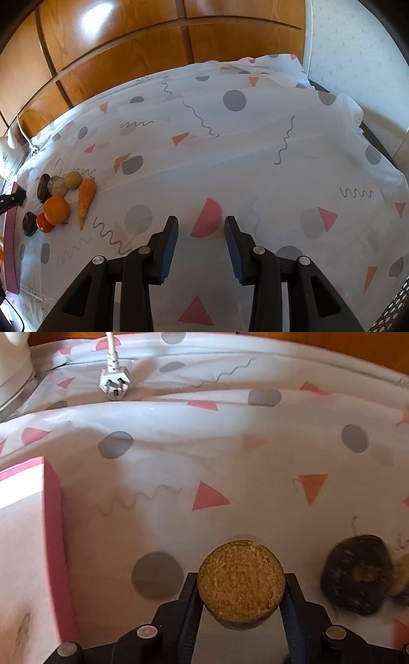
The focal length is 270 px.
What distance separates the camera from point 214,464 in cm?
20.4

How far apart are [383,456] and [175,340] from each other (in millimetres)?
277

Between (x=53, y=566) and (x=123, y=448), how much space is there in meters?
0.112

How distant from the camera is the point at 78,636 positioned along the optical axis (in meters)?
0.125

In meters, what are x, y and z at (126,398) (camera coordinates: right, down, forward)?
(-0.082, -0.102, 0.259)

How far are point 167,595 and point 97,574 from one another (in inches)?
1.79

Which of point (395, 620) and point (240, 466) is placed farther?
point (240, 466)

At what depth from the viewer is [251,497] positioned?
0.189 m

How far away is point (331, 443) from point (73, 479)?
8.78 inches

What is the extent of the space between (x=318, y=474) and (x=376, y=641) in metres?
0.137

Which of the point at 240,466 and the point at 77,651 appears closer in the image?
the point at 77,651

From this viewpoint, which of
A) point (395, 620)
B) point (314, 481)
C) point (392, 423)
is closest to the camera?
point (395, 620)

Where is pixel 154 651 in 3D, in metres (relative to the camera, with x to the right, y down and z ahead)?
(-0.016, 0.044, 0.069)

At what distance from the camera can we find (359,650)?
0.188 feet

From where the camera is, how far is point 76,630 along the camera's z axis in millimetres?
125

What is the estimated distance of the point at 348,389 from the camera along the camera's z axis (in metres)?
0.272

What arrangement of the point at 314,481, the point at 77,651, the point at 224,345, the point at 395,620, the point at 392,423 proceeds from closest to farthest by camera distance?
the point at 77,651, the point at 395,620, the point at 314,481, the point at 392,423, the point at 224,345

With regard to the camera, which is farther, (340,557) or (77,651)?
(340,557)

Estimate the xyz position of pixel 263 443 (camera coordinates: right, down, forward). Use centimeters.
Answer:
(4.8, -4.5, 21.9)

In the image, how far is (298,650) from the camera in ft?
0.228

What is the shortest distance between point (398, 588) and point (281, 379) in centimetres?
24.2

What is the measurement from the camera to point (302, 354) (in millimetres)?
295

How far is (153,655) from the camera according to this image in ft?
0.223
